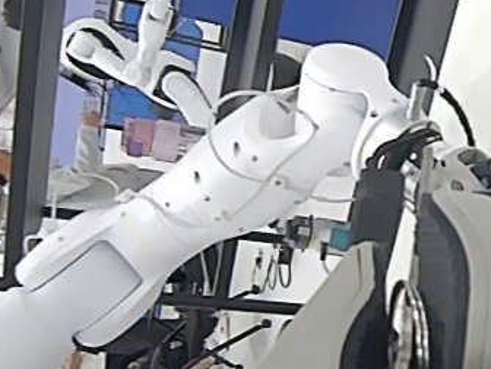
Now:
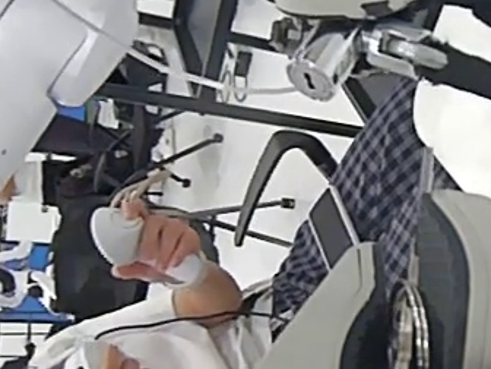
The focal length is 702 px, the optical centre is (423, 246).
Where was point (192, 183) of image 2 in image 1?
[244, 367]
